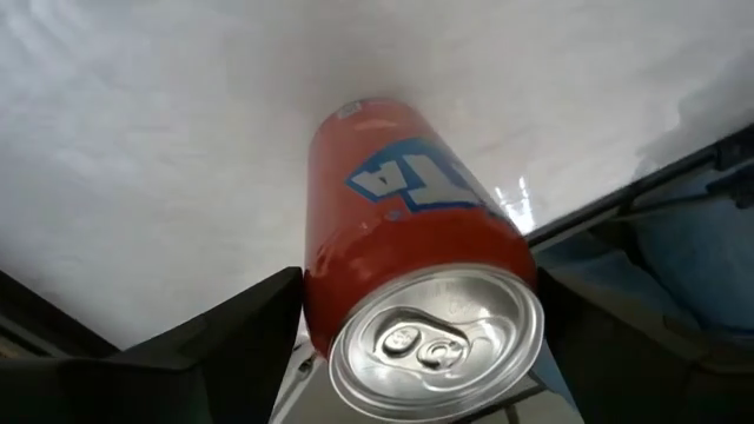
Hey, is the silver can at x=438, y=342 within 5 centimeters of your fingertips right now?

yes

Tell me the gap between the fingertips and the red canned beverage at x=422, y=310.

The red canned beverage at x=422, y=310 is 23 millimeters away.

